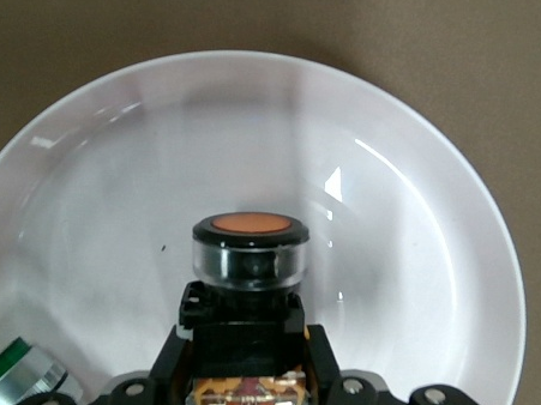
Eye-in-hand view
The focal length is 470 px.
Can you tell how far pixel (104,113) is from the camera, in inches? 5.5 in.
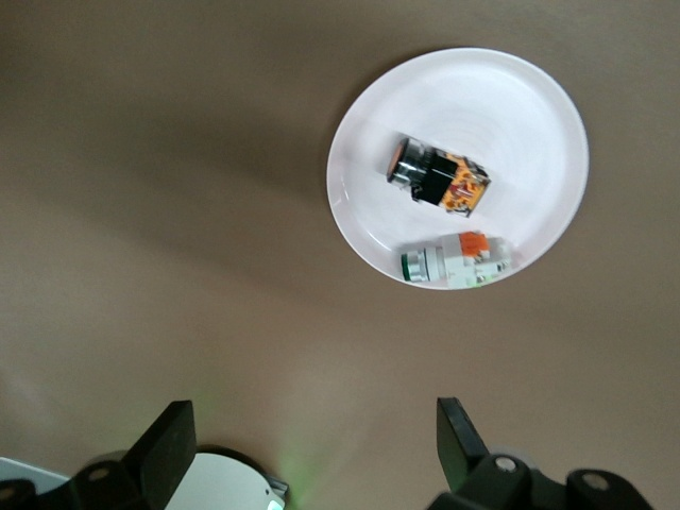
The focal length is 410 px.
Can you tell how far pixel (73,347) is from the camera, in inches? 19.0 in.
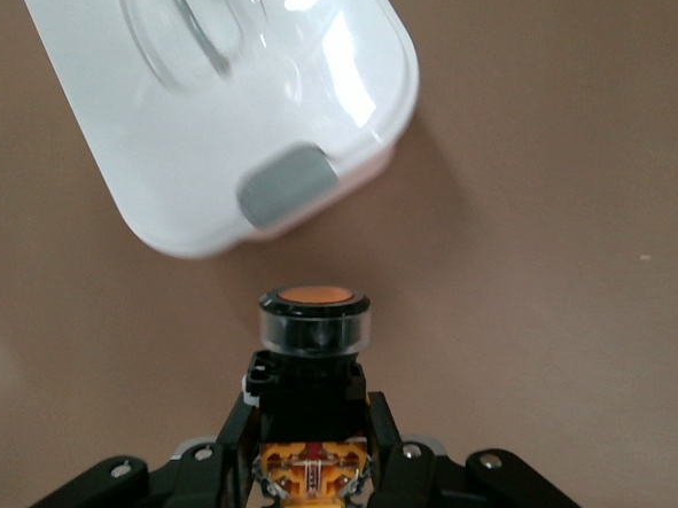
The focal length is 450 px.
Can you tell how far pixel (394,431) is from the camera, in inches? 5.1 in.
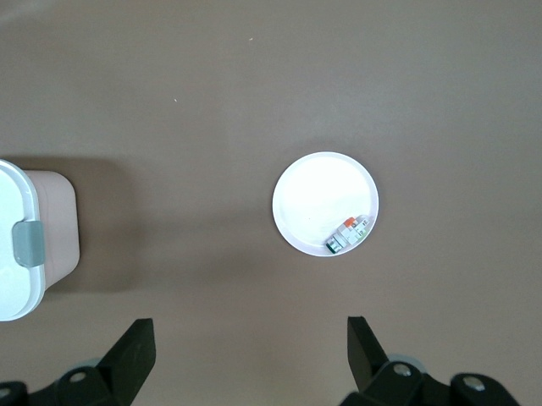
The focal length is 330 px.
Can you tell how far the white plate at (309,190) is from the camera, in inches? 22.9 in.
